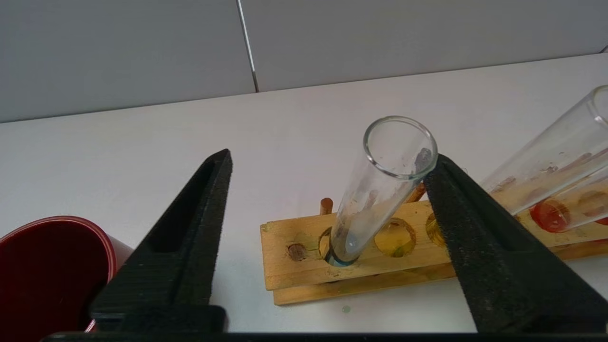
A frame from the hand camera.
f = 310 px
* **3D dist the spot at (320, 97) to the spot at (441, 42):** 141 mm.
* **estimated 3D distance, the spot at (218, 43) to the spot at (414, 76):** 224 mm.
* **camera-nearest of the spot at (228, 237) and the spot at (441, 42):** The spot at (228, 237).
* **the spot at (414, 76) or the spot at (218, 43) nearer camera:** The spot at (218, 43).
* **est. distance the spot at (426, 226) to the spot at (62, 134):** 368 mm.
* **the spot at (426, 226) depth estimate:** 174 mm.
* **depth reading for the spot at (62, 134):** 326 mm.
